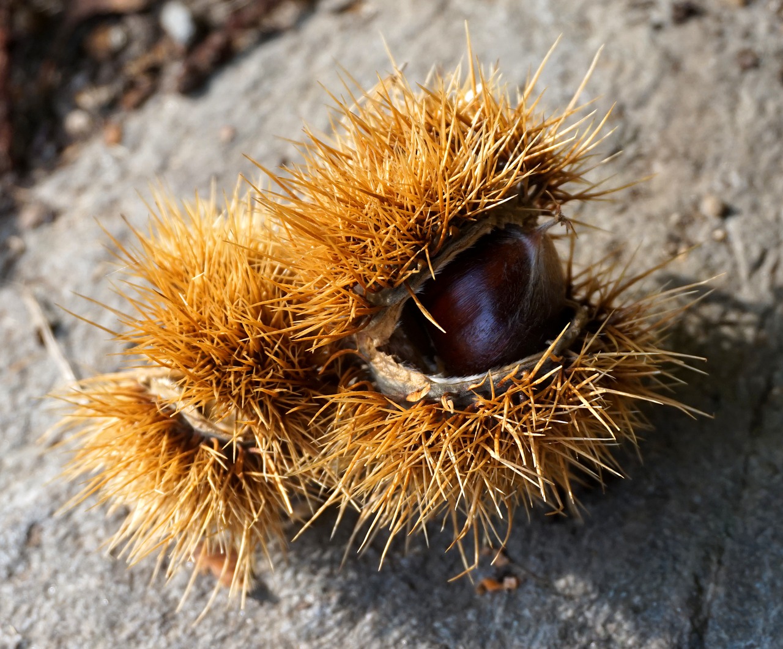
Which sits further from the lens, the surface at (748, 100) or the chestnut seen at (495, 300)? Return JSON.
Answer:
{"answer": "surface at (748, 100)"}
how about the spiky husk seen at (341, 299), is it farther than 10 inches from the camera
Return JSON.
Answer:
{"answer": false}
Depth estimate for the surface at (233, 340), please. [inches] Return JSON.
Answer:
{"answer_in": 7}
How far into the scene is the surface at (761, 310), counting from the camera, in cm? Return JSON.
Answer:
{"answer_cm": 21}
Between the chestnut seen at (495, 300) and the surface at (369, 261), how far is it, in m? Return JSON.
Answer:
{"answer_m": 0.02}
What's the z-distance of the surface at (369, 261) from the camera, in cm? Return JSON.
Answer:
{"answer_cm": 17}
